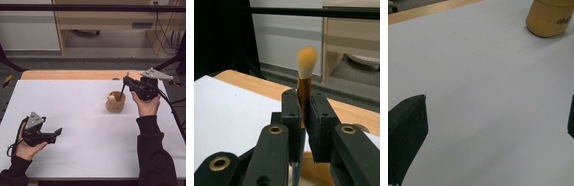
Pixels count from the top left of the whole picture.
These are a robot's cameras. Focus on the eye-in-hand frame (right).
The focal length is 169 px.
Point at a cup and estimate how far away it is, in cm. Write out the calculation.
Position in the image: (549, 18)
Edge pixels: (526, 19), (571, 19)
Size in pixels = 571 - 526 = 45 px
True size ≈ 8.1 cm
Distance = focal length × true size / size in pixels = 169 × 8.1 / 45 = 30.4 cm
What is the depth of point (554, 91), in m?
0.239
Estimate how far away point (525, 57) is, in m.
0.287
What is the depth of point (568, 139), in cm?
19.3
